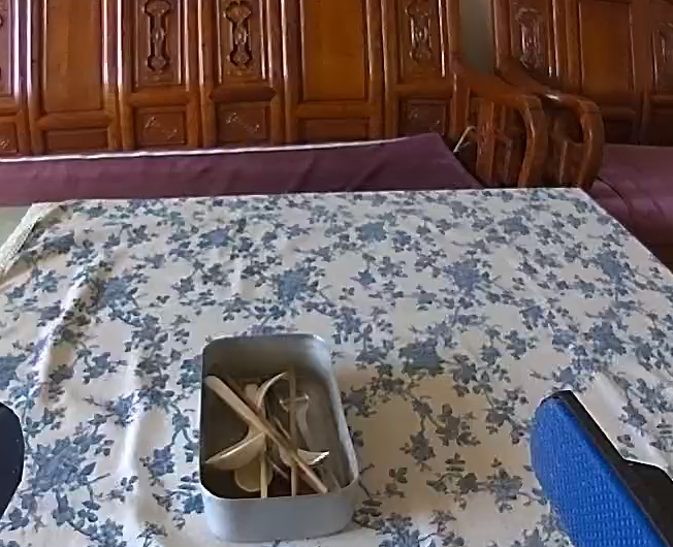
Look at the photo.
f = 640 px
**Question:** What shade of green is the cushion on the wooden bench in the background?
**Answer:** It's not green; it's dark purplish-red.

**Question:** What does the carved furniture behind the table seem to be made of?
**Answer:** It seems to be made of polished wood.

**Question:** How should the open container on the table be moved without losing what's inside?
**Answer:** Keep it upright and level.

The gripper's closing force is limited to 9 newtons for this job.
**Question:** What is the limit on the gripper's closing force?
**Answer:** The closing force is limited to 9 newtons.

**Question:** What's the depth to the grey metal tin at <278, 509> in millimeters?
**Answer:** 446mm

